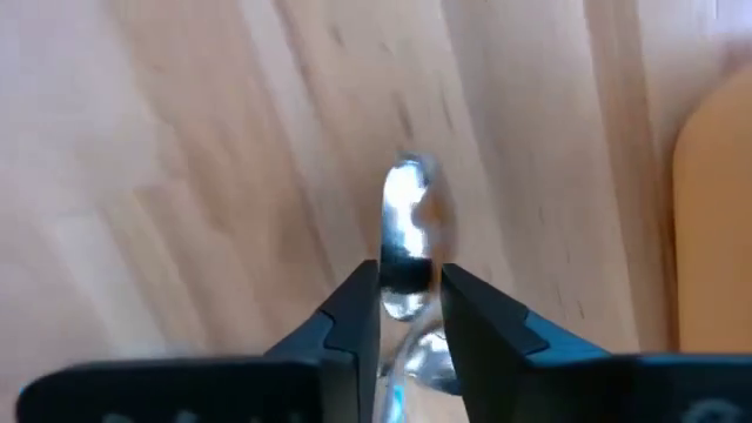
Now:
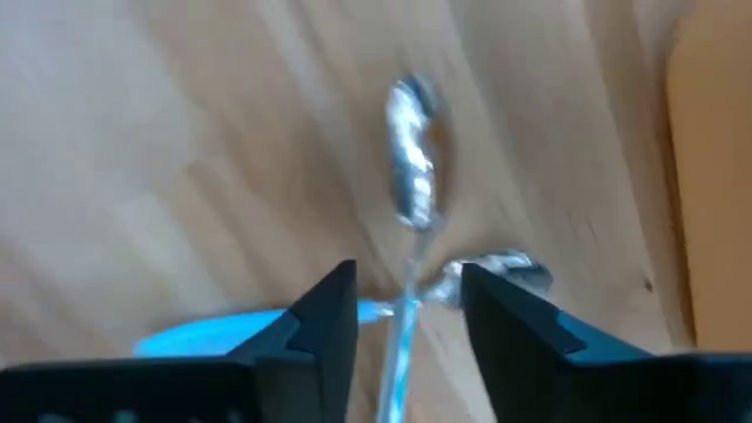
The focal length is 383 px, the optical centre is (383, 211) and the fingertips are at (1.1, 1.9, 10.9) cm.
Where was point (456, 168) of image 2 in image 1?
[452, 244]
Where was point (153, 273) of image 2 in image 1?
[84, 306]
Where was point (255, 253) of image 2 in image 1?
[210, 295]
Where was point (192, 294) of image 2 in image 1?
[124, 333]
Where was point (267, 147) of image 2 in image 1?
[241, 191]
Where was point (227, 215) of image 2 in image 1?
[183, 252]
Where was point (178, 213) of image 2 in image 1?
[125, 240]
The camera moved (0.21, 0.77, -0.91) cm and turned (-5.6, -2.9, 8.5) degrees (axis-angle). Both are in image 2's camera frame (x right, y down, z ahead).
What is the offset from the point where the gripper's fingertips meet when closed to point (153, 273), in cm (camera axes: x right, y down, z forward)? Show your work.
Match in image 1: (84, 306)
Lens distortion: small, but the point shifts too little to triangulate reliably
Depth by eye ~ 13.7 cm
Right of the camera = (x - centre x) * depth / focal length = (153 - 383) * 13.7 / 383 = -8.2 cm
Down from the camera = (y - centre y) * depth / focal length = (273 - 211) * 13.7 / 383 = 2.2 cm
Offset = (right, down, depth) - fingertips = (-8.2, 2.2, 13.7) - (1.1, 1.9, 10.9) = (-9.3, 0.3, 2.8) cm
Is that point where the fingertips would close? no
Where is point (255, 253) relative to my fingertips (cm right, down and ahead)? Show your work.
Match in image 1: (210, 295)
Lens distortion: small
Corrected for the turn = (210, 295) rotated by (5.6, 2.9, -8.5) degrees = (247, 277)
Parallax in y = 277 - 253 = 24 px
Pixels from centre = 277 - 211 = 66 px
Depth = (focal length * move down - pixels from centre * move ahead) / parallax = (383 * 0.77 - 66 * (-0.91)) / 24 = (294.91 - (-60.06)) / 24 = 354.97 / 24 = 14.8 cm
Right of the camera = (x - centre x) * depth / focal length = (255 - 383) * 14.8 / 383 = -4.9 cm
Down from the camera = (y - centre y) * depth / focal length = (253 - 211) * 14.8 / 383 = 1.6 cm
Offset = (right, down, depth) - fingertips = (-4.9, 1.6, 14.8) - (1.1, 1.9, 10.9) = (-6.0, -0.3, 3.9) cm
Is that point where the fingertips would close? no
